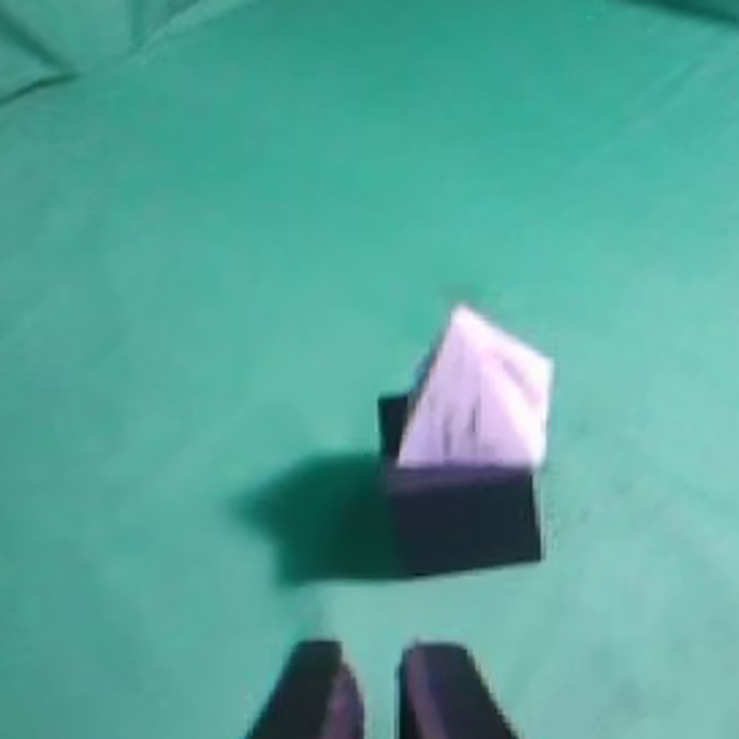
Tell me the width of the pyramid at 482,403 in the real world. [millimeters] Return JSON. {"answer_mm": 54}
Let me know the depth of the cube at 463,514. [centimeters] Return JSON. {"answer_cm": 54.2}
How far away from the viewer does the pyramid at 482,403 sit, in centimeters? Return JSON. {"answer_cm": 53.0}
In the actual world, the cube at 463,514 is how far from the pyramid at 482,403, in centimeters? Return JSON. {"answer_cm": 4.8}
